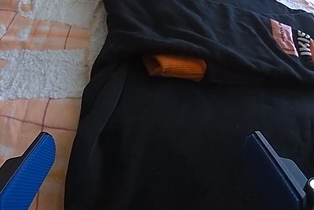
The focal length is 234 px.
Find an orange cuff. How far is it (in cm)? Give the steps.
Location: (175, 67)
Endpoints: (144, 63), (205, 70)
Span in the image = sqrt((205 - 144)**2 + (70 - 63)**2) = 61 px
Real span ~ 5.8 cm
Depth = focal length * real span / span in the image = 234 * 5.8 / 61 = 22.2 cm
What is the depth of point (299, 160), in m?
0.18
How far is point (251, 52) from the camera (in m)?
0.24
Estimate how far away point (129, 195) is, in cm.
14.2
